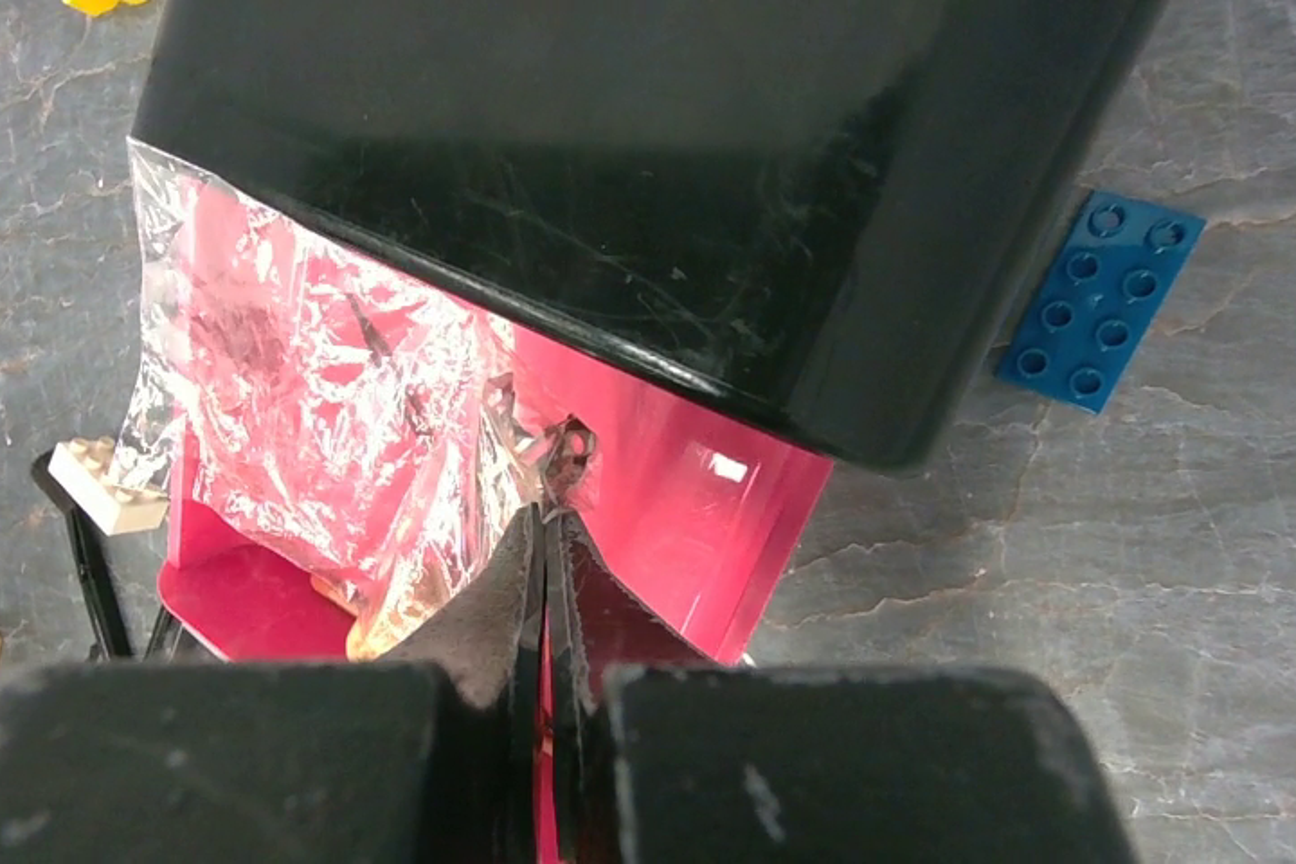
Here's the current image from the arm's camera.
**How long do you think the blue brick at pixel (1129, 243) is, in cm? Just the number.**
6.4

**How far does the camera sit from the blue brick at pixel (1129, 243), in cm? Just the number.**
23.7

